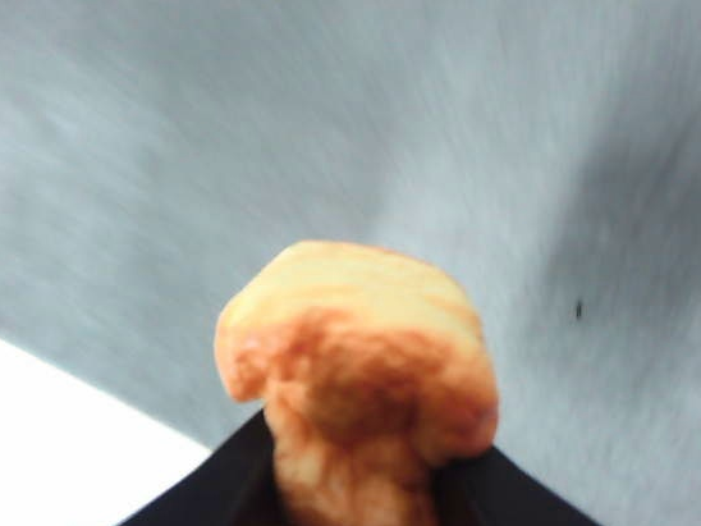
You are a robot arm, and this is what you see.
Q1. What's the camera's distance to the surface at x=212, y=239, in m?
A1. 0.316 metres

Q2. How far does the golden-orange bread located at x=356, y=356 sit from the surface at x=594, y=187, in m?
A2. 0.195 metres

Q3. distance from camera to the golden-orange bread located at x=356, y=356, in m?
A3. 0.079 metres

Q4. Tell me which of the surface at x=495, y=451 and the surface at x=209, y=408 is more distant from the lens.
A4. the surface at x=209, y=408

